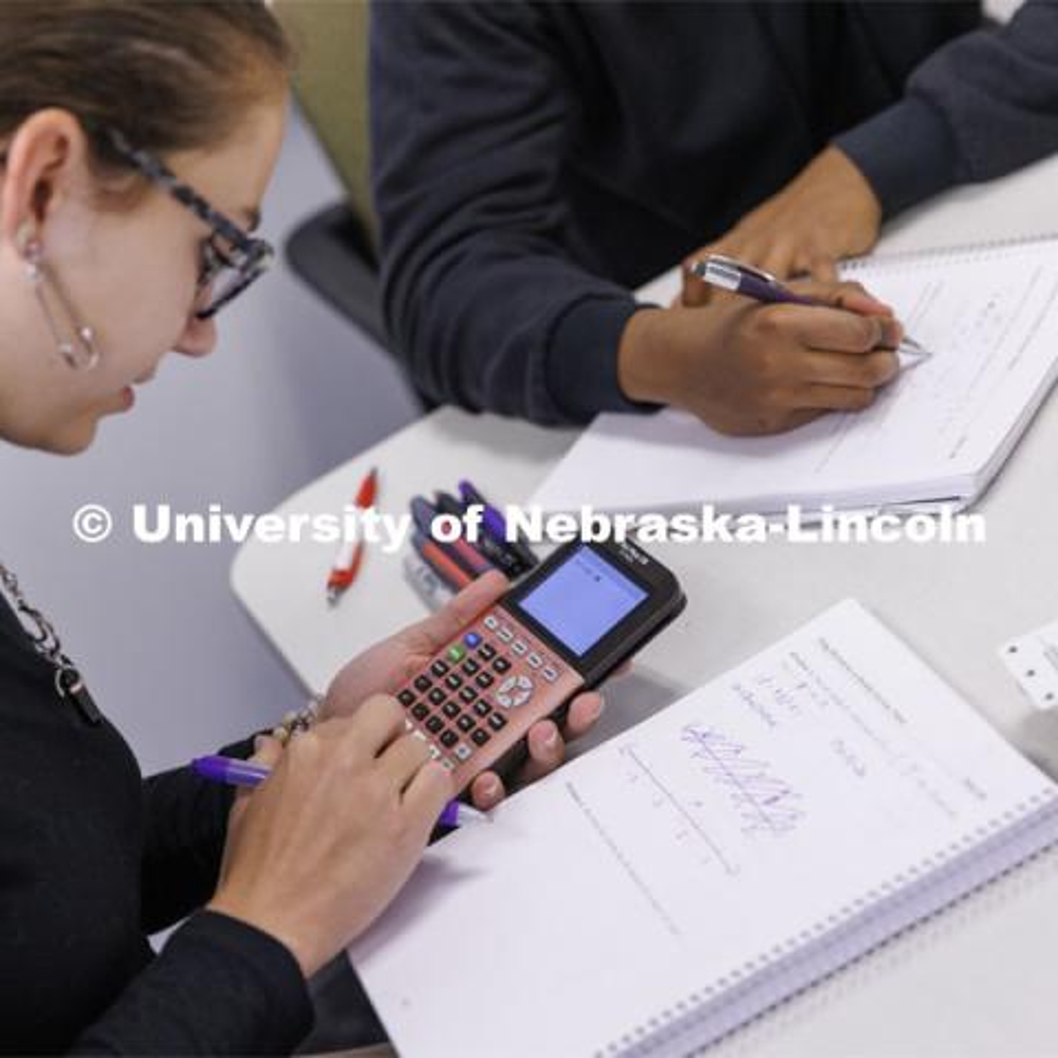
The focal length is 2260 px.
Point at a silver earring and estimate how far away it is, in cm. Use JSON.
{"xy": [47, 292], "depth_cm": 99.8}
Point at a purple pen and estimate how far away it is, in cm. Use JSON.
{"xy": [261, 774], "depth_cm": 114.3}
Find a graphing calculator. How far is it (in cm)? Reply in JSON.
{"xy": [538, 651], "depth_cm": 116.3}
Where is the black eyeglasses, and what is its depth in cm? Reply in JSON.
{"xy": [223, 241], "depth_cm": 103.5}
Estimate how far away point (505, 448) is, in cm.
138.2
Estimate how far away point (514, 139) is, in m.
1.476
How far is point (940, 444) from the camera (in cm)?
119.8
